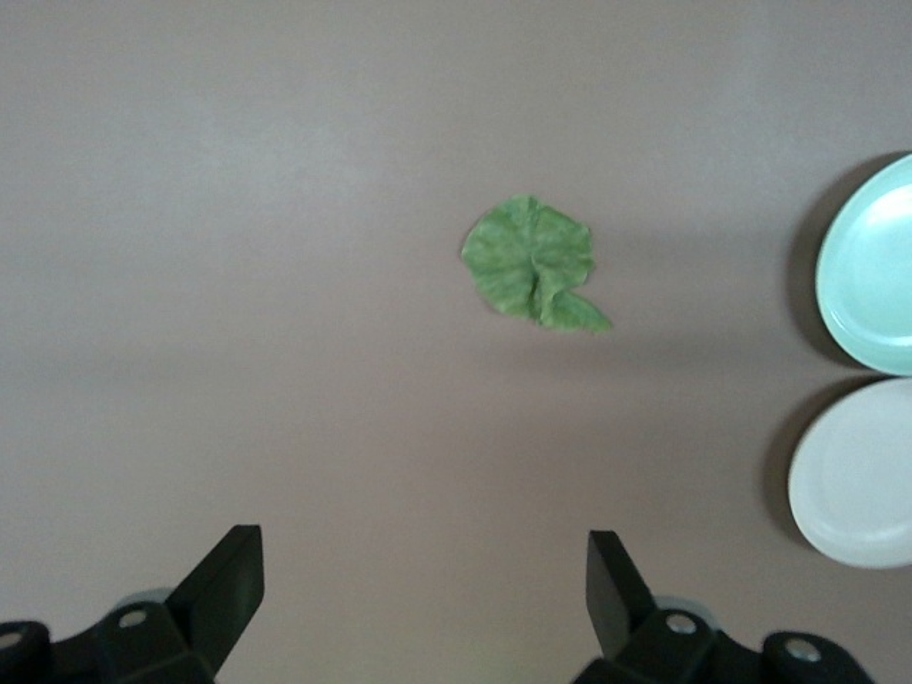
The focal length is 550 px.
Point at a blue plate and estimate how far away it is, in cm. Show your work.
Pixel: (865, 255)
Edges: (864, 184), (864, 364)
Span in pixels = 364 - 184 = 180 px
Real span ~ 15.8 cm
Distance = focal length * real span / span in pixels = 550 * 15.8 / 180 = 48.3 cm
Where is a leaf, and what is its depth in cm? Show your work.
Pixel: (527, 252)
Edges: (515, 197), (544, 325)
Span in pixels = sqrt((544 - 515)**2 + (325 - 197)**2) = 131 px
Real span ~ 11.8 cm
Distance = focal length * real span / span in pixels = 550 * 11.8 / 131 = 49.5 cm
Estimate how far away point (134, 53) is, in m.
0.46
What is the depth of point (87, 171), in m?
0.48
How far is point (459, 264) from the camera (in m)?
0.50
